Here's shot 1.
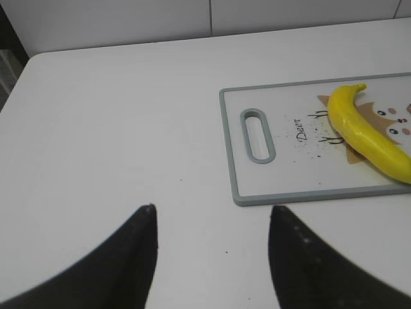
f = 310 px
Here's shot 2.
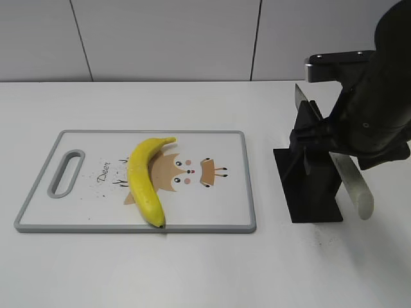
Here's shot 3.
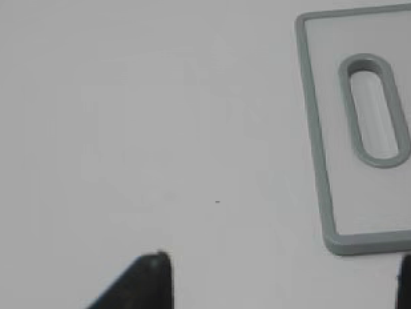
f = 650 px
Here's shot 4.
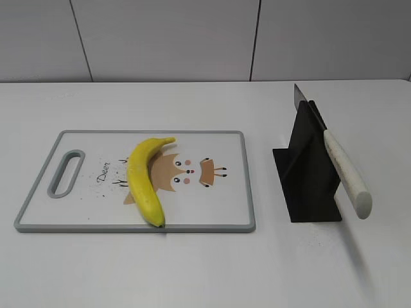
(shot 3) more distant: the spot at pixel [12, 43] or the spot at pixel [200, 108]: the spot at pixel [12, 43]
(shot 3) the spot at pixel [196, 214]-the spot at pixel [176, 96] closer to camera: the spot at pixel [196, 214]
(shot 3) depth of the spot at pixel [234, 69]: 514 mm
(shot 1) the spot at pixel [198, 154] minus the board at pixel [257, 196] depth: 61 mm
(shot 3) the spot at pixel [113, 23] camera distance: 571 mm
